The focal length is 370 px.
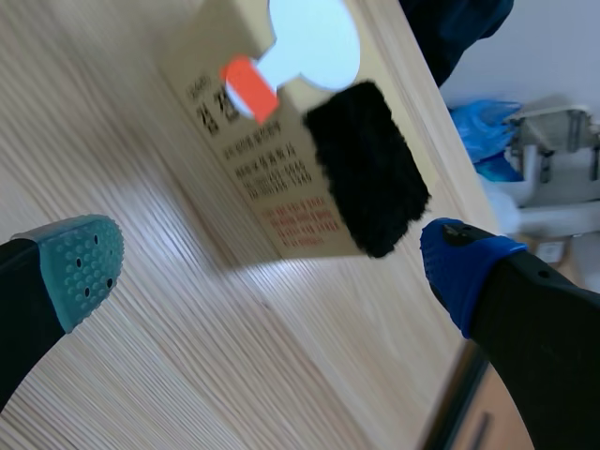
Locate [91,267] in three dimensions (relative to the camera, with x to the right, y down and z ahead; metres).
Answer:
(-0.055, 0.012, 0.094)

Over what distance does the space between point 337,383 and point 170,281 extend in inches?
6.86

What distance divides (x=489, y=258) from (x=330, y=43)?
0.606ft

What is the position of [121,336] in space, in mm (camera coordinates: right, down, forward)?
(-117, 72, 231)

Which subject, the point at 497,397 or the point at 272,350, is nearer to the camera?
the point at 272,350

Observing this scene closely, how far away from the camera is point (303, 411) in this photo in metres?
0.301

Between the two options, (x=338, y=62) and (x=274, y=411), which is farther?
(x=274, y=411)

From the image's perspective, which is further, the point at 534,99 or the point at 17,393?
the point at 534,99

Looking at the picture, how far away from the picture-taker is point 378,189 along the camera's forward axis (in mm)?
215

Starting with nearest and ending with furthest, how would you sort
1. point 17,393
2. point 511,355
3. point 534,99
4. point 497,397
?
1. point 511,355
2. point 17,393
3. point 497,397
4. point 534,99

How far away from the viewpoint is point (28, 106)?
21.6 cm

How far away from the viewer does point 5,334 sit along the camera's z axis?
0.235 feet

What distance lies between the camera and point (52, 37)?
0.228 metres

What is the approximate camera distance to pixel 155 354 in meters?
0.241

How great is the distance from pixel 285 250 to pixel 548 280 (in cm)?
23.2

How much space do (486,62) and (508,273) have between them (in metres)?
1.643

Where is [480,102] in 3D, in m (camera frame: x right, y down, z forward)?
(0.766, -0.527, 1.596)

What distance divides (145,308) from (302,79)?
0.176m

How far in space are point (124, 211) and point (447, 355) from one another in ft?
1.223

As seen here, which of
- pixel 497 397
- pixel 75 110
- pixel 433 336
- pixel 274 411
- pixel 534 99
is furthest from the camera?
pixel 534 99

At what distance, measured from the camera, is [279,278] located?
0.303 meters

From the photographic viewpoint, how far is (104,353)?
0.224 meters

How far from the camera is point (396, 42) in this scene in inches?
17.29
